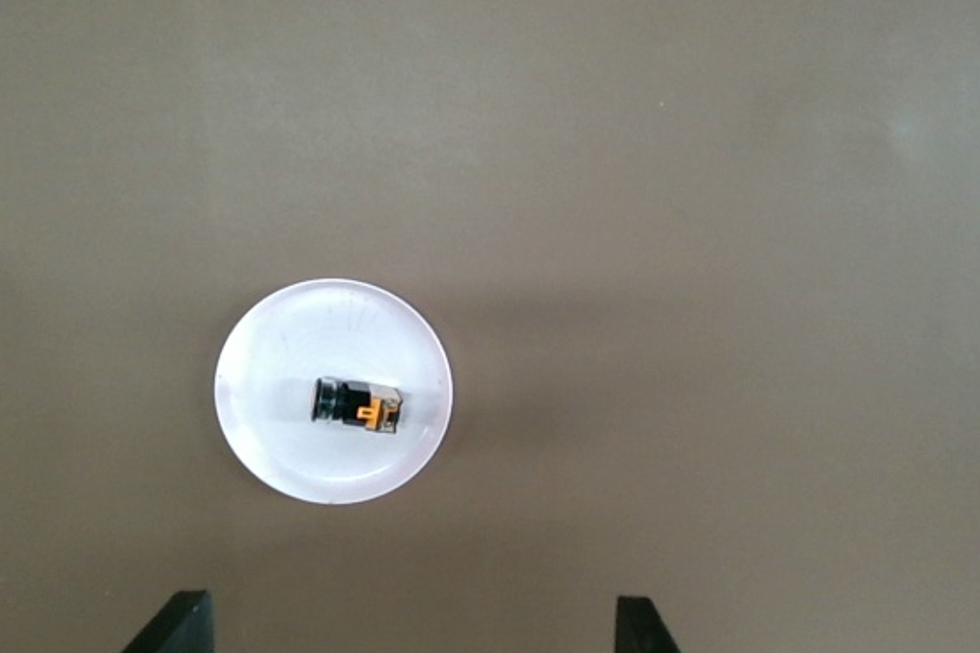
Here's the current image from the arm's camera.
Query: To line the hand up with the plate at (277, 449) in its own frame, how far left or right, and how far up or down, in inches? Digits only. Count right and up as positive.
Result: (-5.5, -2.2)
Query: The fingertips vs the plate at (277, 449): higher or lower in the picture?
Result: lower
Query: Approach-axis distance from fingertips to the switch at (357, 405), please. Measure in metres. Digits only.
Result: 0.363
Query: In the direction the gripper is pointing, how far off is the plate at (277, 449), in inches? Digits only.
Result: 15.6
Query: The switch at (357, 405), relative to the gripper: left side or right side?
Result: left
